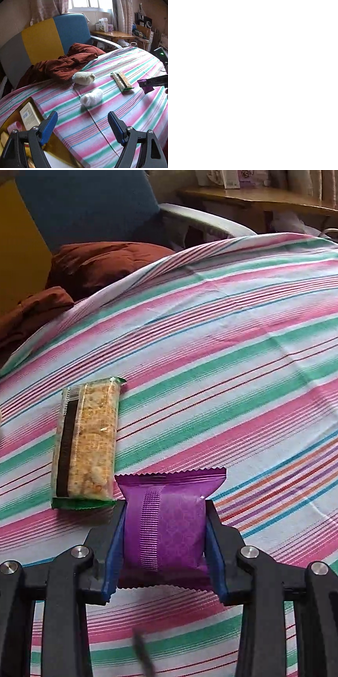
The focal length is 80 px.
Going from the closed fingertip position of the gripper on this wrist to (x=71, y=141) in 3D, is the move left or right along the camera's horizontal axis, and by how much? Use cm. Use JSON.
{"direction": "left", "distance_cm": 2.9}

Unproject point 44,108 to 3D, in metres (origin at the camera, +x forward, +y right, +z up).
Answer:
(0.242, -0.138, -0.083)

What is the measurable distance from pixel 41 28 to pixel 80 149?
961 millimetres

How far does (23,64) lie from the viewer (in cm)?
64.9

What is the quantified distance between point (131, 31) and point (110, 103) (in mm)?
1842

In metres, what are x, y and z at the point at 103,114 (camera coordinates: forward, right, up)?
(0.212, 0.057, -0.086)

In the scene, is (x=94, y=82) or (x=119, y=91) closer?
(x=119, y=91)

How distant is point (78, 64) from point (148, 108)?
1.146 ft

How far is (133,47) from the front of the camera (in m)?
0.527

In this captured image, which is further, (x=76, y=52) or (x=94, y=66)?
(x=76, y=52)

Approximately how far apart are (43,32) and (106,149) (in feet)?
3.154

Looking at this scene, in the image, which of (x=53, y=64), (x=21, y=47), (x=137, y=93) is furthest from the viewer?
(x=21, y=47)

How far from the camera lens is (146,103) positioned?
0.210m

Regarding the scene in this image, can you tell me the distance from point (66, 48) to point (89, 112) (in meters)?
0.768

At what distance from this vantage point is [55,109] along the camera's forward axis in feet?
0.776

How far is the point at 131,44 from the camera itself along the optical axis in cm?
88.7

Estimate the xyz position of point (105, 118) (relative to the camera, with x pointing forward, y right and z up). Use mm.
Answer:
(202, 60, -95)

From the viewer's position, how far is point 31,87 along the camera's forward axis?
322 mm

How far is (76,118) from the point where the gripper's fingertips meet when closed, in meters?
0.099

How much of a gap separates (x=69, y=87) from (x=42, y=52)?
25.46 inches

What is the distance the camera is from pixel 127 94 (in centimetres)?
25.0

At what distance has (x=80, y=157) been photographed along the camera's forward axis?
5.07 inches

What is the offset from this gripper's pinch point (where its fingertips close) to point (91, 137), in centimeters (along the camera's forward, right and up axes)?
(3.8, 2.2, -9.0)

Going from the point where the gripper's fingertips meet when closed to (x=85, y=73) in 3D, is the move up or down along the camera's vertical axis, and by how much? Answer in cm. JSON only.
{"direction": "up", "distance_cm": 8.3}

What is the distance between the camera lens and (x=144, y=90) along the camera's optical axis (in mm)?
214

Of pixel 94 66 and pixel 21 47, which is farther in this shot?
pixel 21 47

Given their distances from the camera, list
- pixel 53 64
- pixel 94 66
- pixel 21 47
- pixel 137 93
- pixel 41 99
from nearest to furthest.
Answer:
pixel 137 93 < pixel 41 99 < pixel 53 64 < pixel 94 66 < pixel 21 47
